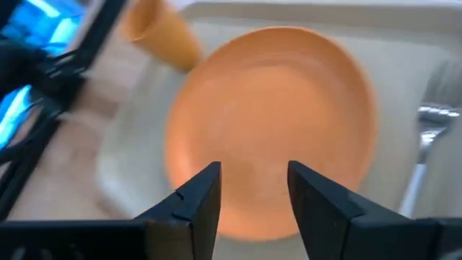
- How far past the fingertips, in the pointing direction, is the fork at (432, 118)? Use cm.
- 11.4 cm ahead.
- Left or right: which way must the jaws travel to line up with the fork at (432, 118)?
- Going by the photo, right.
